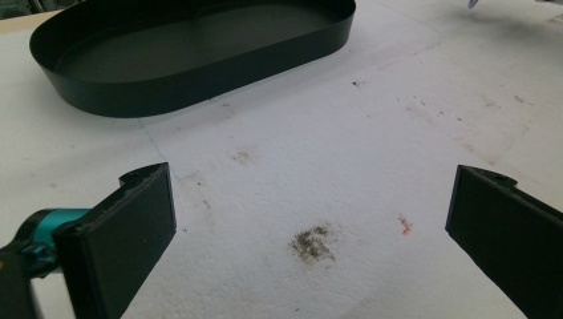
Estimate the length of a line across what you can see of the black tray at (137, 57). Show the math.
Real size ≈ 23.4 cm
Edge pixels: (35, 58), (315, 58)
Size in pixels = 315 - 35 = 280 px
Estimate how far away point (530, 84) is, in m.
0.28
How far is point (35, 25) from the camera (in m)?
0.31
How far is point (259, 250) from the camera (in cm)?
15.4
